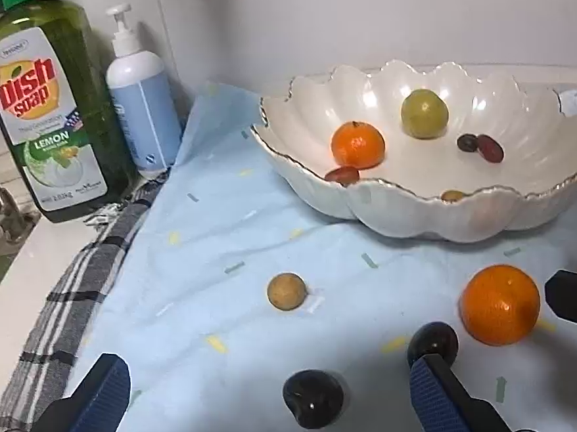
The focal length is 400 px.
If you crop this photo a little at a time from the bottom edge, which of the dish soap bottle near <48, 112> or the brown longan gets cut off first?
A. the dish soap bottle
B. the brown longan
B
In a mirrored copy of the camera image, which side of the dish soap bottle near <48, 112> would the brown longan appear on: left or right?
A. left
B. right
A
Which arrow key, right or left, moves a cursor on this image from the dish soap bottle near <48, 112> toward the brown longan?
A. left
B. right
B
